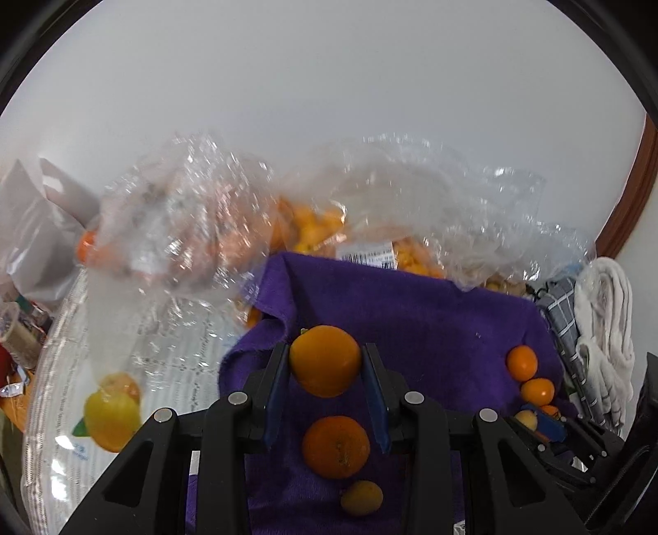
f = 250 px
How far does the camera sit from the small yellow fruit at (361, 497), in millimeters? 108 millimeters.
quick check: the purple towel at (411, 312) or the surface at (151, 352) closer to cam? The surface at (151, 352).
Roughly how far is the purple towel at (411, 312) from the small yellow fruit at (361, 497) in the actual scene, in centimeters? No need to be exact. 17 centimeters.
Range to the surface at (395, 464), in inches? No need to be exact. 5 inches.
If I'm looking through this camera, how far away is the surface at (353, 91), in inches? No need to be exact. 8 inches.
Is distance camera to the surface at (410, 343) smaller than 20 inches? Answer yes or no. Yes.
